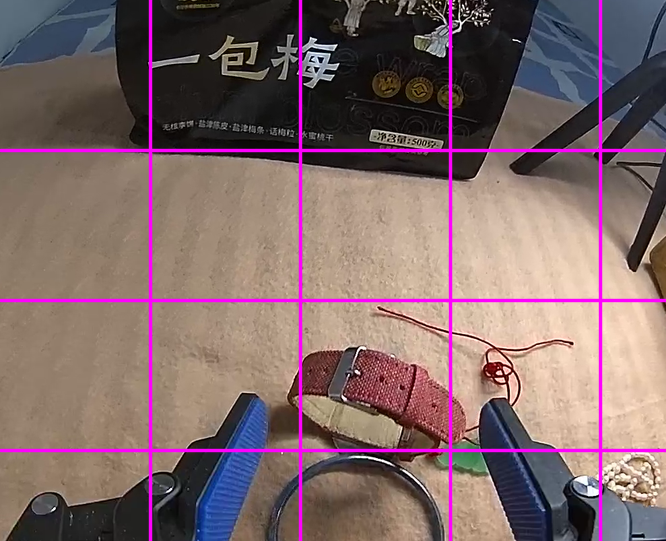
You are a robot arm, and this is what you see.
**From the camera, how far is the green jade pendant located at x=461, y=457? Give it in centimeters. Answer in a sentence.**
It's 16.3 cm away.

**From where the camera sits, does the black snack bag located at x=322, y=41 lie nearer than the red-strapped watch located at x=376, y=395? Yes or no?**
No.

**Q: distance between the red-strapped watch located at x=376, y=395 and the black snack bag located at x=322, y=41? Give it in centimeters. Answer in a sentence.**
The distance is about 18.9 cm.

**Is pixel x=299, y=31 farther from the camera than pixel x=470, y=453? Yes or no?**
Yes.

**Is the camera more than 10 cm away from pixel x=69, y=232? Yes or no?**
Yes.

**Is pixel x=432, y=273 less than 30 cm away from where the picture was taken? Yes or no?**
Yes.

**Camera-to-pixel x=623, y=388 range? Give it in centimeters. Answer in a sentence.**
Pixel x=623, y=388 sits about 19.3 cm away.

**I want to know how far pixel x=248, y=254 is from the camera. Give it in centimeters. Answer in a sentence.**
The depth is 20.9 cm.

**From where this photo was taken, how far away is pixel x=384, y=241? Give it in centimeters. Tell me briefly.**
About 22.7 cm.

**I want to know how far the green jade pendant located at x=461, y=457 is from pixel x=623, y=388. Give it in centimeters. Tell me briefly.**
About 11.9 cm, straight-line.

